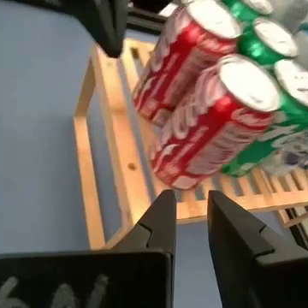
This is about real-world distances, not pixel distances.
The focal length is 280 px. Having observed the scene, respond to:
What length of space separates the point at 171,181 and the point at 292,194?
0.182 meters

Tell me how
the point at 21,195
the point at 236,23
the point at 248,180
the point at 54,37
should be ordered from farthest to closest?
the point at 54,37
the point at 21,195
the point at 248,180
the point at 236,23

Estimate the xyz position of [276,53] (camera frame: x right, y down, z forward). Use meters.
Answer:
(0.115, -0.094, 0.250)

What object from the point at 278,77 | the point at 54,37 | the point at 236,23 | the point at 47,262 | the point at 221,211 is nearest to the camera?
the point at 47,262

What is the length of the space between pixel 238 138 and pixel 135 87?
15.2 centimetres

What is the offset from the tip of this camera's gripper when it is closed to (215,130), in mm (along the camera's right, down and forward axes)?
(27, -36, 87)

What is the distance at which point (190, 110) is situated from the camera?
0.206 metres

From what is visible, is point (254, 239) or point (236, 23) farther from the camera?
point (236, 23)

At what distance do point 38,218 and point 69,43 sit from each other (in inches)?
15.38

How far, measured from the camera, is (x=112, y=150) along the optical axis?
0.927 feet

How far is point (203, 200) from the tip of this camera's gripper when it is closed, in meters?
0.180

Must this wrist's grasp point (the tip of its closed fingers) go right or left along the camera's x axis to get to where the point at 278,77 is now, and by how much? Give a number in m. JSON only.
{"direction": "right", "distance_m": 0.085}

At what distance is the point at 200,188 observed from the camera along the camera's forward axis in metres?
0.290

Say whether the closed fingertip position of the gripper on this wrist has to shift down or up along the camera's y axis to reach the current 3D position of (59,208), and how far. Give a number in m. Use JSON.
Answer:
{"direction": "down", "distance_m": 0.055}

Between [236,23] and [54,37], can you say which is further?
[54,37]

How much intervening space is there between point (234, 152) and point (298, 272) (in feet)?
0.578

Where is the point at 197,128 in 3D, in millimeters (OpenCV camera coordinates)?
(32, -19, 203)

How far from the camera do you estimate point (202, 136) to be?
0.668 ft

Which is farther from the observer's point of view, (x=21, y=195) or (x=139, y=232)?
(x=21, y=195)

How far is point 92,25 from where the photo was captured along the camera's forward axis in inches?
9.05

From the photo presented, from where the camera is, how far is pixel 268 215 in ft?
1.772

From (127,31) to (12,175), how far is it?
457 mm

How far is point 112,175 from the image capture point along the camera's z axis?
441mm

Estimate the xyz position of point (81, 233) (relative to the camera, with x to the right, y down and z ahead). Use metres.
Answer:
(-0.095, 0.105, 0.370)

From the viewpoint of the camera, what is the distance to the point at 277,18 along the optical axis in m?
0.315

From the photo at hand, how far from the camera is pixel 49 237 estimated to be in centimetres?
35.2

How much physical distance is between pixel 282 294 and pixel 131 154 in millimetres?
230
